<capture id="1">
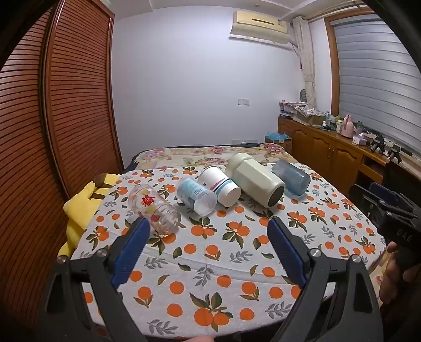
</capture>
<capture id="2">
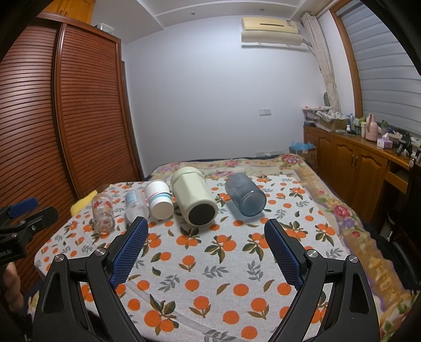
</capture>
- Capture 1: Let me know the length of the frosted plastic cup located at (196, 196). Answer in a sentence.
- Lengthwise, the frosted plastic cup located at (196, 196) comes in at around 3.5 inches.
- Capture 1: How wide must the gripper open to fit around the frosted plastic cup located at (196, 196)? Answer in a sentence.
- The width across the frosted plastic cup located at (196, 196) works out to 2.1 inches.
